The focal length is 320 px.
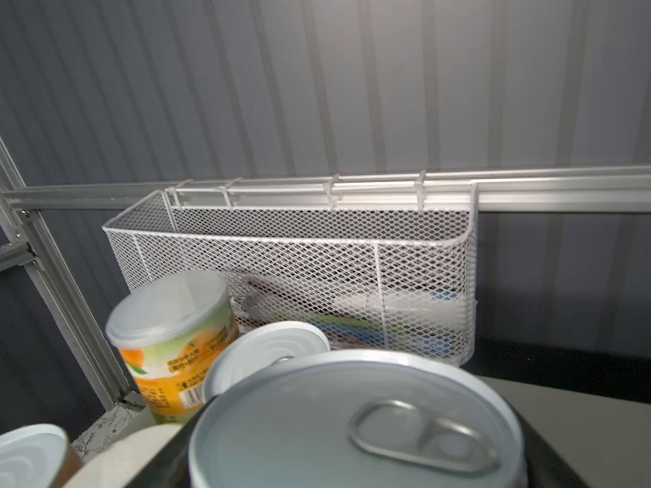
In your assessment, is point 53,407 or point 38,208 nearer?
point 38,208

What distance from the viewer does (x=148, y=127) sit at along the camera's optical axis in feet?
1.503

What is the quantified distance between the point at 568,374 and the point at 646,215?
0.609 feet

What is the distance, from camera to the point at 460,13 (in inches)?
9.68

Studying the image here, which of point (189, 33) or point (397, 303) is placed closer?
point (397, 303)

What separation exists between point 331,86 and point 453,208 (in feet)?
0.547

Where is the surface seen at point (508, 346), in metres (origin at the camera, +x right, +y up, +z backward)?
(0.215, -0.112, -0.355)

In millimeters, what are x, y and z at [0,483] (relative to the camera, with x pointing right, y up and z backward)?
(-149, -104, -168)

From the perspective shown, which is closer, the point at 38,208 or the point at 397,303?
the point at 397,303

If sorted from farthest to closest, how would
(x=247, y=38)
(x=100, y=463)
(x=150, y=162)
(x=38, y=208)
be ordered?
(x=38, y=208), (x=150, y=162), (x=247, y=38), (x=100, y=463)

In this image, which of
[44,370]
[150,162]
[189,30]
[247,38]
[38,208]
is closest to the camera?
[247,38]

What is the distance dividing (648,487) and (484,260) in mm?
203

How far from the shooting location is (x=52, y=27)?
17.92 inches

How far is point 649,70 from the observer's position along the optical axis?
0.687 feet

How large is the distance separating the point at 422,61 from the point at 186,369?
0.294 meters

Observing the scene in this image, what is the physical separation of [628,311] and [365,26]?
0.361m

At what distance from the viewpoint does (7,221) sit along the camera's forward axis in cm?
65.7

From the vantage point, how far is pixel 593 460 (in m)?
0.166

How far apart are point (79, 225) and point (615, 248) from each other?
0.803m

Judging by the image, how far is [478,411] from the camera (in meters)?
0.078

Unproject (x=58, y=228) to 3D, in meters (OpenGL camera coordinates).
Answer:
(-0.506, 0.030, -0.669)

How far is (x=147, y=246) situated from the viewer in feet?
1.135

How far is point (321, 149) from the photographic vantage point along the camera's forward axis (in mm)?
356
